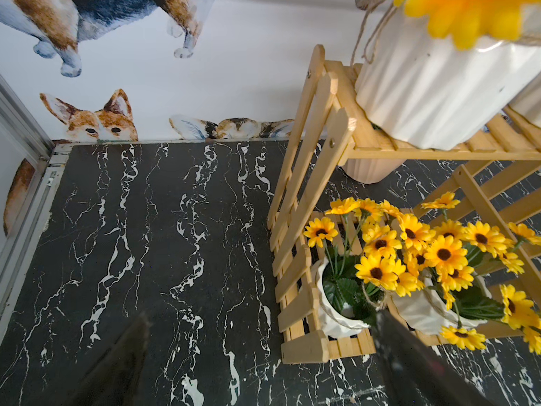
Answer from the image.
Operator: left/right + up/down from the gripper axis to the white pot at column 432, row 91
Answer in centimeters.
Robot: 9.7 to the right, then 7.4 up
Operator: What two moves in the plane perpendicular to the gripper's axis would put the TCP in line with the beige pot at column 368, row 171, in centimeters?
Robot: 21.1 to the right, then 9.3 down
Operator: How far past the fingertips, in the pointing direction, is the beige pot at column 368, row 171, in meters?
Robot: 0.368
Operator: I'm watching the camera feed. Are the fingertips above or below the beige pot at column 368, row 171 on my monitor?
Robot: below
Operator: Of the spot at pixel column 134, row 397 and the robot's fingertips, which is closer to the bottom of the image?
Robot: the spot at pixel column 134, row 397
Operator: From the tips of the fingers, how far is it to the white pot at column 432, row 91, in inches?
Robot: 5.8
